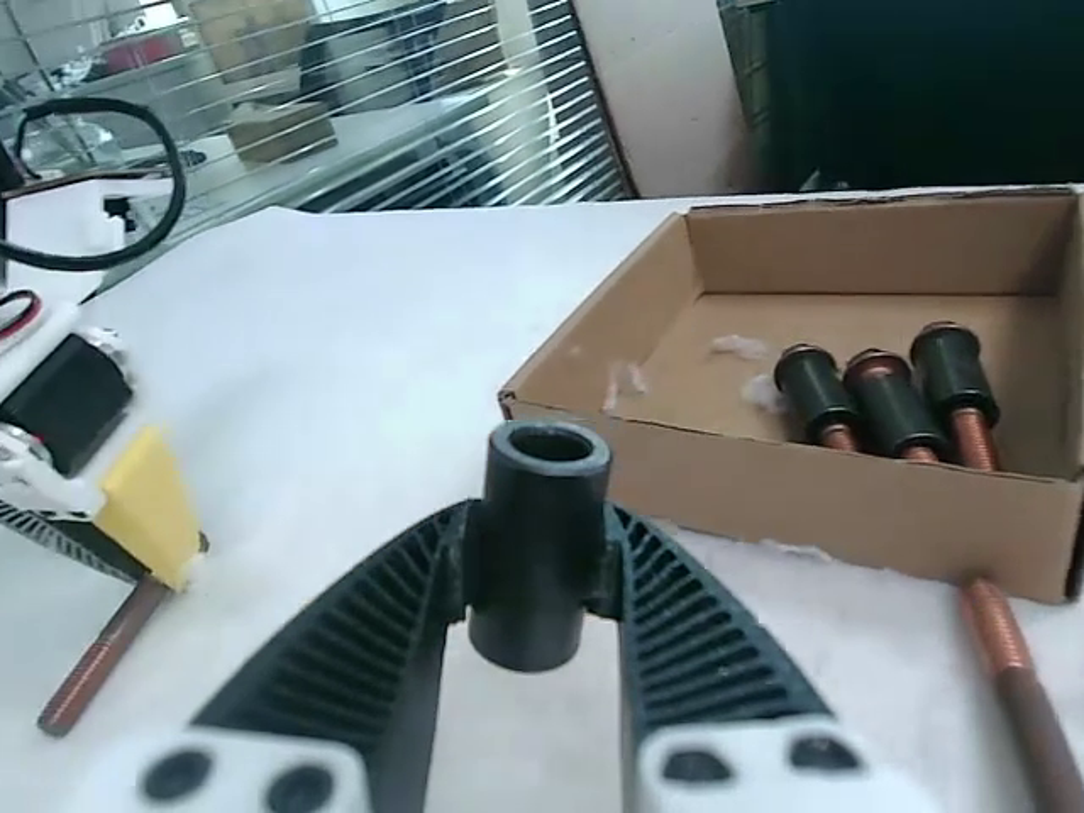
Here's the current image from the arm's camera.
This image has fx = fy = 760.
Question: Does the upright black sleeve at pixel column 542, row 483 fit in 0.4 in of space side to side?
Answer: no

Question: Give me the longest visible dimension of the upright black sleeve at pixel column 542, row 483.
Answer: I make the upright black sleeve at pixel column 542, row 483 about 4.2 cm.

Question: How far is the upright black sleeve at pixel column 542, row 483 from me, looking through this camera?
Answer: 11.3 cm or so.

